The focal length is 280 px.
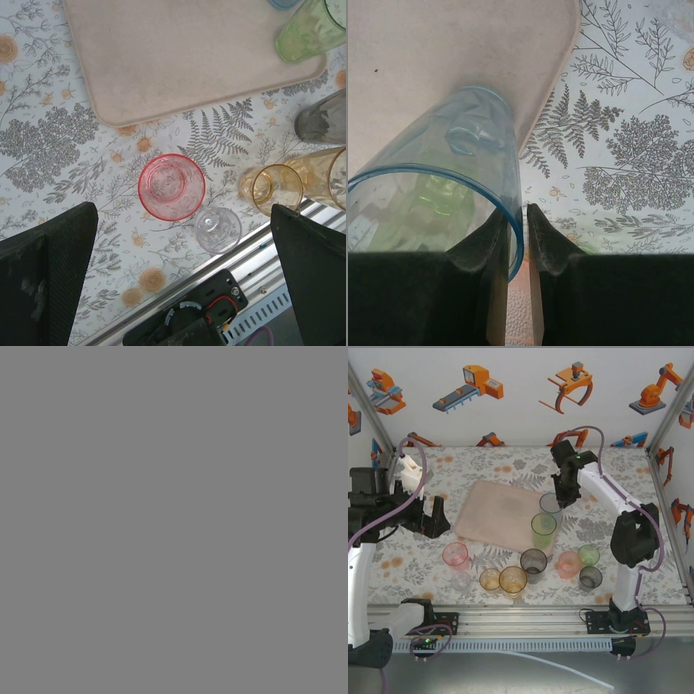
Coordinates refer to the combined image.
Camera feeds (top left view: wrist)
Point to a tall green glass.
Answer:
(320, 29)

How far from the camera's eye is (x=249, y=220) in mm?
455

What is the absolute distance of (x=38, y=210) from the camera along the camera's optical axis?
41.9 cm

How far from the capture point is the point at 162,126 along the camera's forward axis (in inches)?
17.12

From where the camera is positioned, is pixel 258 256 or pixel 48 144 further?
pixel 258 256

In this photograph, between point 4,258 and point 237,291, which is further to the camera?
point 237,291

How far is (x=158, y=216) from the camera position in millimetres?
351

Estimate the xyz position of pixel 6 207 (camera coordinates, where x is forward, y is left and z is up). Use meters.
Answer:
(0.414, 0.243, -0.050)

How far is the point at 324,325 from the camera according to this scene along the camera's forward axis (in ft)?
0.299

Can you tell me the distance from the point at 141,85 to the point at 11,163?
22.0cm

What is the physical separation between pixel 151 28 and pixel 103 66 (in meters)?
0.093

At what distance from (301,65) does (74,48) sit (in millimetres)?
355

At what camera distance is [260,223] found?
1.501 feet

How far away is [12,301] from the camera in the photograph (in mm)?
77

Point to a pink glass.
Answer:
(171,186)

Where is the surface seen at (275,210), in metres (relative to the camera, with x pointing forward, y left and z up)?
(0.140, -0.052, -0.019)

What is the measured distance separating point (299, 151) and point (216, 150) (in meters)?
0.141

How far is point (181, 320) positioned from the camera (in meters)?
0.410
